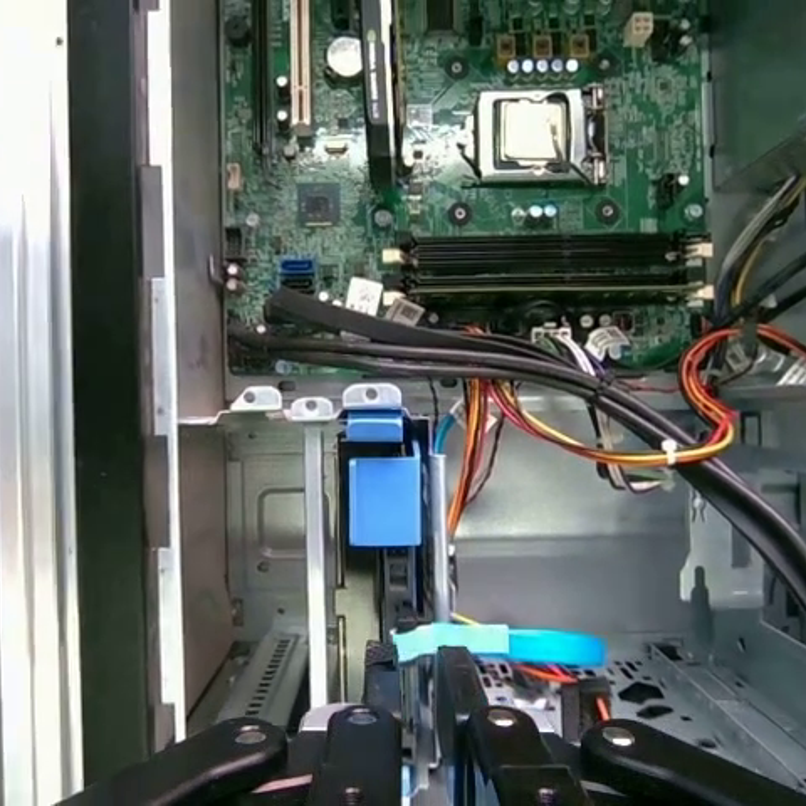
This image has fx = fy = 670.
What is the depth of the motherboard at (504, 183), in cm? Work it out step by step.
Actual size: about 24.4 cm
Edge pixels: (225, 183), (706, 183)
Size in pixels = 706 - 225 = 481 px
Distance from the camera = focal length * actual size / size in pixels = 670 * 24.4 / 481 = 34.0 cm
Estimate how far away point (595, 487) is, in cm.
35.2
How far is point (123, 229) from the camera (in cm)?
18.0
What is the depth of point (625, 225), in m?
0.34
